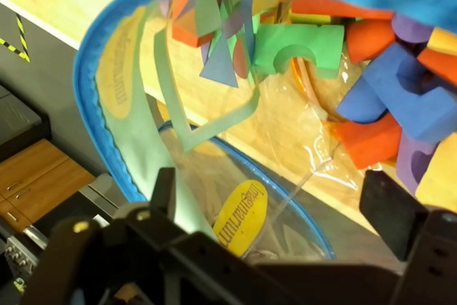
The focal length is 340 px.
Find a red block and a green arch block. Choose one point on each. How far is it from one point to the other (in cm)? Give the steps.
Red block: pixel (369, 139), depth ≈ 32.9 cm
Green arch block: pixel (299, 46), depth ≈ 30.2 cm
Gap across the image ≈ 11.2 cm
Depth gap = 32.9 − 30.2 = 2.7 cm
Straight-line distance = √(gap across the image² + depth gap²) = √(11.2² + 2.7²) = 11.5 cm
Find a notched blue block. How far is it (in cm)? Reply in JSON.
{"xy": [415, 94], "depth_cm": 25.9}
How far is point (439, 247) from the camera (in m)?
0.092
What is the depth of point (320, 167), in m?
0.450
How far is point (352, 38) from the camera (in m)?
0.294
